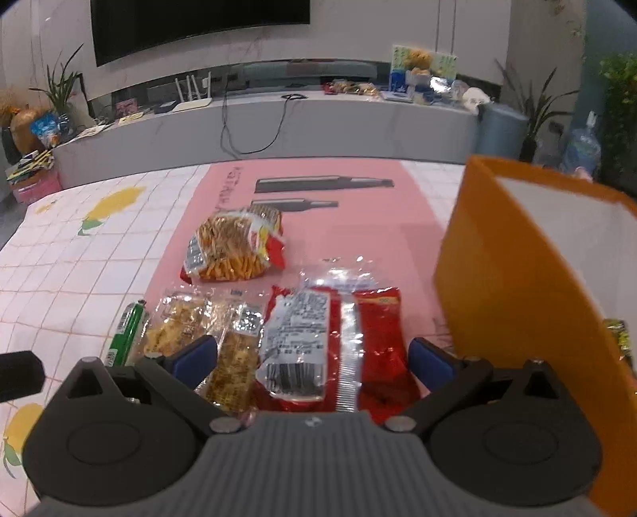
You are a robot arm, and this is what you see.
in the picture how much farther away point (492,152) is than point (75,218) 849 millimeters
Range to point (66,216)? 330 millimeters
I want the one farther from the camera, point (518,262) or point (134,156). point (134,156)
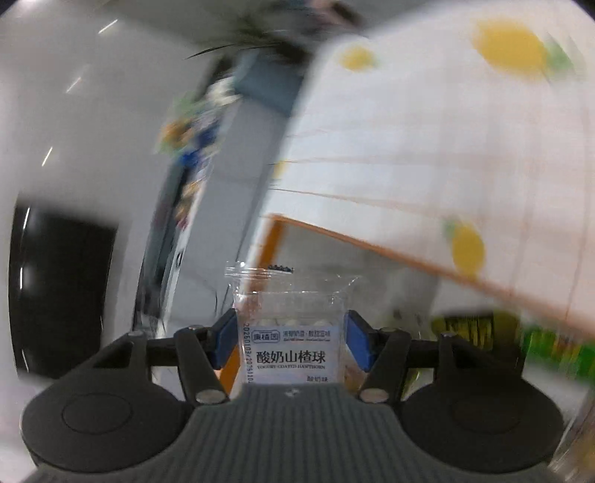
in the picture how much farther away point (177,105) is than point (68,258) 196 millimeters
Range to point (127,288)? 1432 millimeters
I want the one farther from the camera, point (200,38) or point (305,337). point (200,38)
